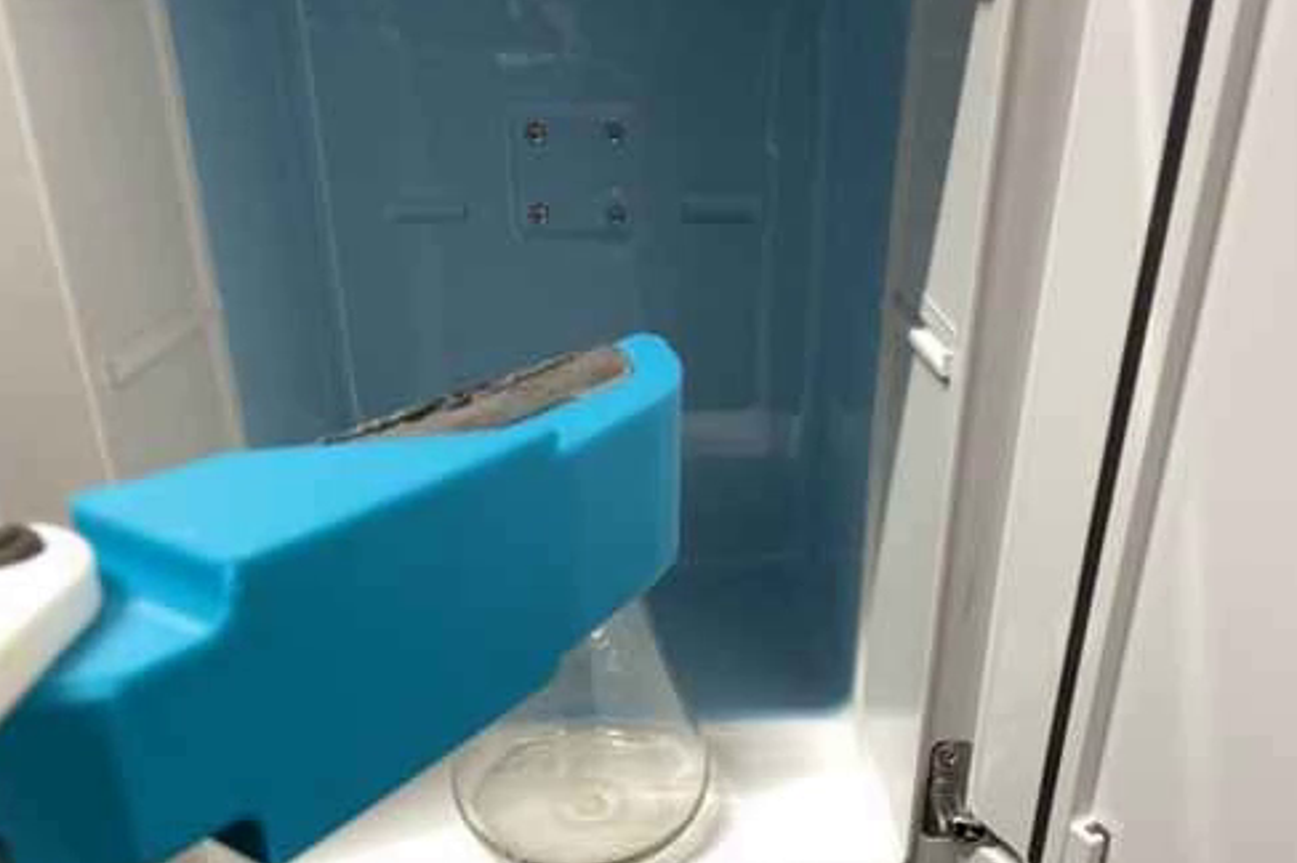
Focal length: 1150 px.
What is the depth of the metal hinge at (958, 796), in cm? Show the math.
Real size ≈ 2.8 cm
Edges: (958, 741), (958, 840)
Size in the image = 840 - 741 = 99 px
Distance = focal length × real size / size in the image = 1150 × 2.8 / 99 = 32.5 cm
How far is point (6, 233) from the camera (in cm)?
26.2
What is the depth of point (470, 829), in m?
0.378
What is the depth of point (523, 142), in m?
0.448
